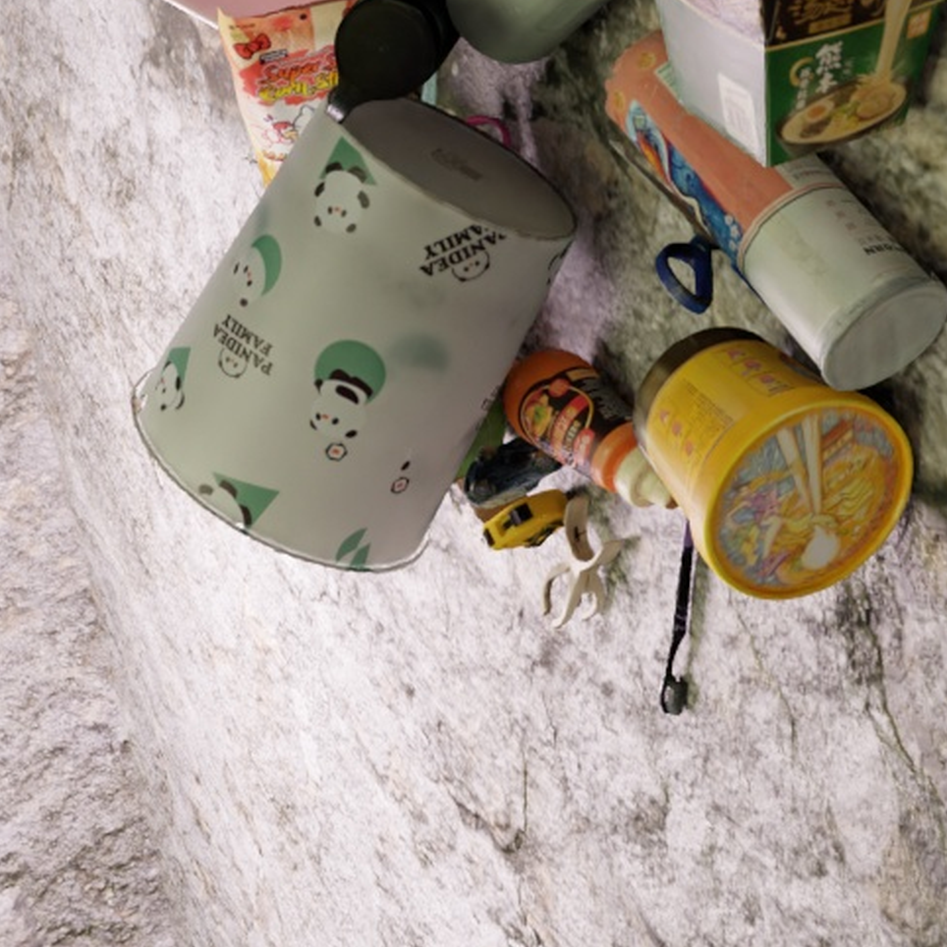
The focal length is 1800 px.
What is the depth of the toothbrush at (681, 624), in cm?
116.6
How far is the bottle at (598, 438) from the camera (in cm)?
116.3
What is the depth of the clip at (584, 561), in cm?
126.9
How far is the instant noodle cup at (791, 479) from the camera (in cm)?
95.2
